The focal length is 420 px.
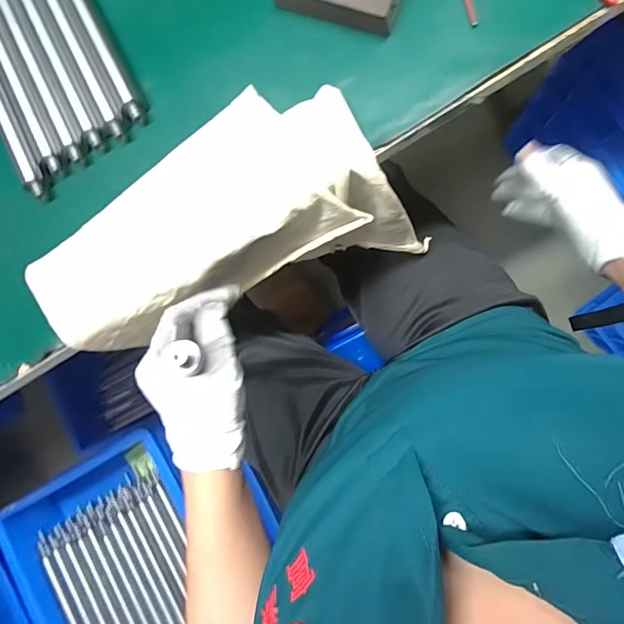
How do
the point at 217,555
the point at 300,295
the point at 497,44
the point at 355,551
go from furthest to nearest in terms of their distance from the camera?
the point at 300,295 > the point at 217,555 > the point at 497,44 > the point at 355,551

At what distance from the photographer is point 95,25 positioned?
34.1 cm

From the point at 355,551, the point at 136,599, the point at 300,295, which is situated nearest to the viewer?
the point at 355,551

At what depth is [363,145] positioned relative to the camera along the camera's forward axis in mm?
293

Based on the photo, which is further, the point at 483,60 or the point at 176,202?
the point at 176,202

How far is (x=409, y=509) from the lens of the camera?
0.205m

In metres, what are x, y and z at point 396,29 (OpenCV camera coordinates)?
(0.064, -0.216, 0.292)

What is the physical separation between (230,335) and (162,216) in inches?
4.87

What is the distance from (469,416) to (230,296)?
0.572 ft

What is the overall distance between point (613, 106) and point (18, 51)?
0.722 metres

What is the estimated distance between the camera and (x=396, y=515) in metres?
0.208

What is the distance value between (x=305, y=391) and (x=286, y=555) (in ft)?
0.856

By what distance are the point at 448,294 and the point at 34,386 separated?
131.5 cm

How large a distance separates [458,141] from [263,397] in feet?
2.853

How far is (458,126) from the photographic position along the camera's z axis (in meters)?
0.998

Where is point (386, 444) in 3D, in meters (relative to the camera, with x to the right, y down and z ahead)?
(0.042, 0.070, 0.233)

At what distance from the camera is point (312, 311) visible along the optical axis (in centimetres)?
101.7

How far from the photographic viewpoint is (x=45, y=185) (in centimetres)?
35.8

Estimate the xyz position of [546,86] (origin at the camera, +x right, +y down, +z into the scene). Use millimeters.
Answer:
(401, -386, 639)

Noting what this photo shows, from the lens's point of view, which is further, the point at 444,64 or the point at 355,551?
the point at 444,64

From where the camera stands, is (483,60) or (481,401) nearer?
(481,401)

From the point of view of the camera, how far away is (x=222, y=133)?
31.5cm

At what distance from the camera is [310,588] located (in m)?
0.221
